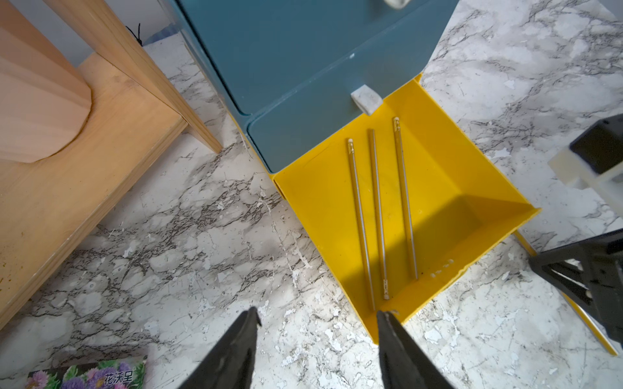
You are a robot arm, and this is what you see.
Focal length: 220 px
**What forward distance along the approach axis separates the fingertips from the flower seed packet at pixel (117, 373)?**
about 5.6 centimeters

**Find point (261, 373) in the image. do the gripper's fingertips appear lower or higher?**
higher

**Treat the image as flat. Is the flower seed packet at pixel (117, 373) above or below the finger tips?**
below

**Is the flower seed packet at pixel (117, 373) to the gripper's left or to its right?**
left

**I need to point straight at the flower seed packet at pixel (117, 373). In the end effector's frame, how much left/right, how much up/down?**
left by 19.4 centimeters; down by 15.3 centimeters

